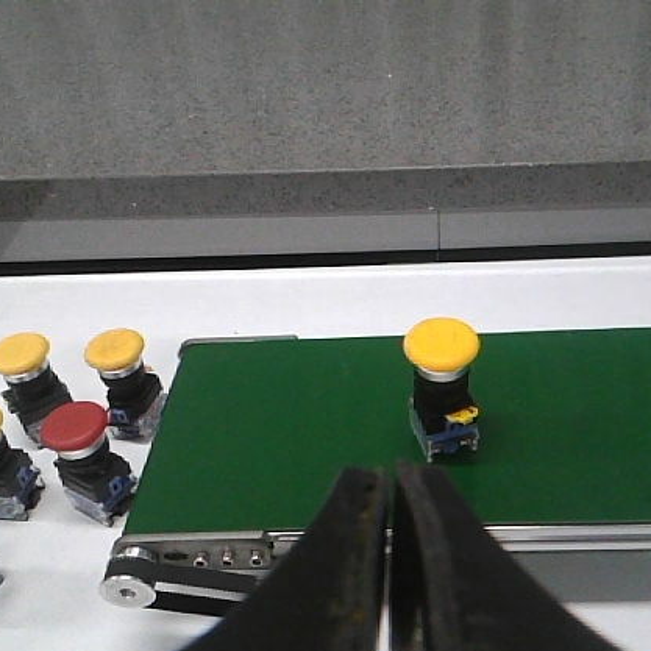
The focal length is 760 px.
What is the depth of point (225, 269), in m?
0.692
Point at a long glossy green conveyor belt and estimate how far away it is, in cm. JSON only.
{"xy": [650, 425], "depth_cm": 43.3}
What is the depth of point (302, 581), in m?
0.080
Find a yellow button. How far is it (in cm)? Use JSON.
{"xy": [442, 344], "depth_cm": 39.1}
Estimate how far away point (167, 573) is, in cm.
38.2
